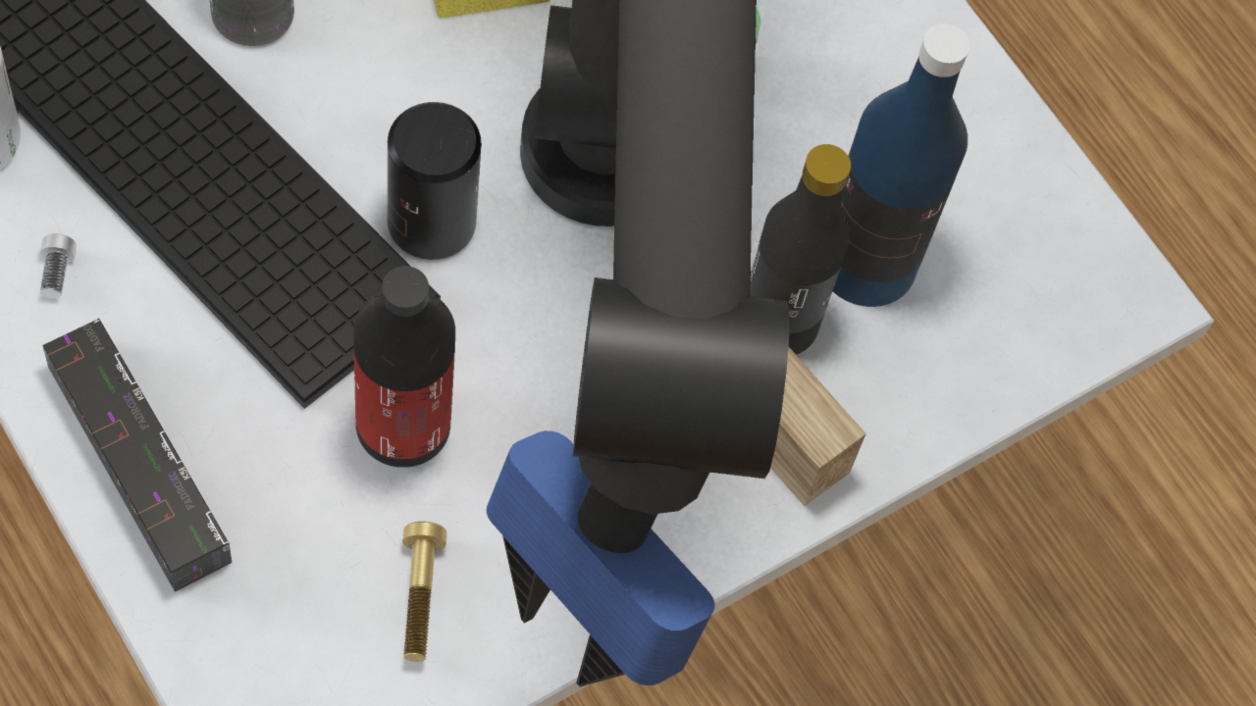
I'd like the distance from the camera to the bolt located at 420,583. Approx. 1.74 m
Compared with pixel 0,437, is the bottle located at 403,371 closer to the camera? Yes or no? Yes
From the camera, how far is pixel 834,567? Approx. 2.62 m
For my depth test, please say which of the can located at 433,179 and pixel 1155,147 is the farther object. Pixel 1155,147
Pixel 852,258 is less than 0.93 m from camera, true? Yes or no? No
Which one is closer to the lens, pixel 747,211 or pixel 673,517, in this image? Pixel 747,211
Estimate the distance from the camera to pixel 1081,359. Approx. 1.88 m
